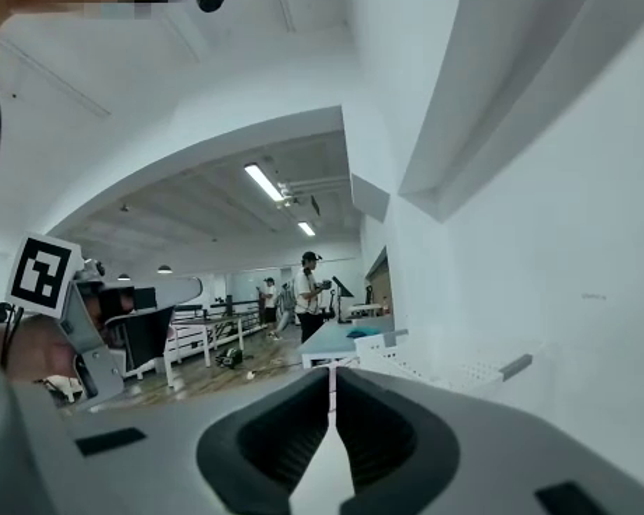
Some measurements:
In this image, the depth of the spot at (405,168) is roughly 66.1 cm.
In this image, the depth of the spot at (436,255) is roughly 77.5 cm.
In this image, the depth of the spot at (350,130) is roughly 93.9 cm.
